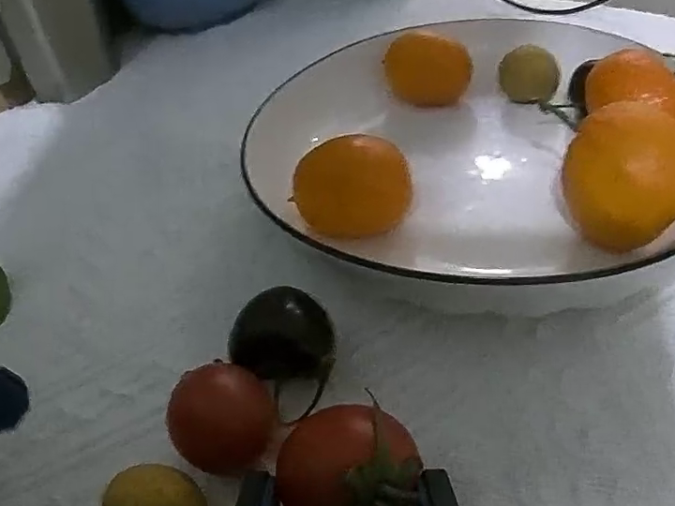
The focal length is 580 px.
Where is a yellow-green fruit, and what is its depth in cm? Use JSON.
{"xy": [526, 75], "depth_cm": 21.1}
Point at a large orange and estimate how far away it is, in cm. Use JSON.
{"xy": [630, 177], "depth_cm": 13.3}
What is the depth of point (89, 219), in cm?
23.4
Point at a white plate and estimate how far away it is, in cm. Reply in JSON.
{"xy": [489, 223], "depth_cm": 17.9}
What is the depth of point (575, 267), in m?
0.16
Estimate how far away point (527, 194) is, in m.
0.18
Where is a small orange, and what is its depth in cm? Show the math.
Position in the image: (353, 189)
Edges: (292, 186), (412, 186)
Apparent span = 412 - 292 = 120 px
Real span: about 3.6 cm
Distance from the camera = focal length * real span / apparent span = 580 * 3.6 / 120 = 17.4 cm
